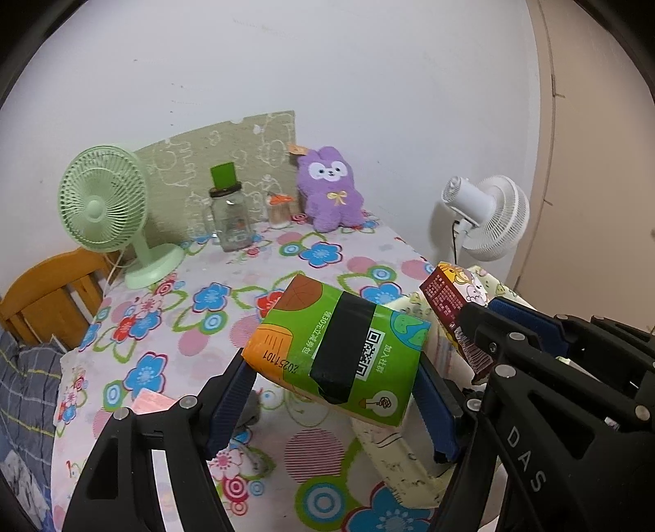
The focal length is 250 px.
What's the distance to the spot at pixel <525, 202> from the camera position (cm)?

53.0

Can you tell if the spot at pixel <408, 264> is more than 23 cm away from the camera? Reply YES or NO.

YES

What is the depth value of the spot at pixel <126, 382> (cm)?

25.5

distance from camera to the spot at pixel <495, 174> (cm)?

77.8

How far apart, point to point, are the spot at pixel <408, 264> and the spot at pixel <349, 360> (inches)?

14.8

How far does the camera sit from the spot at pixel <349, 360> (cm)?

9.6

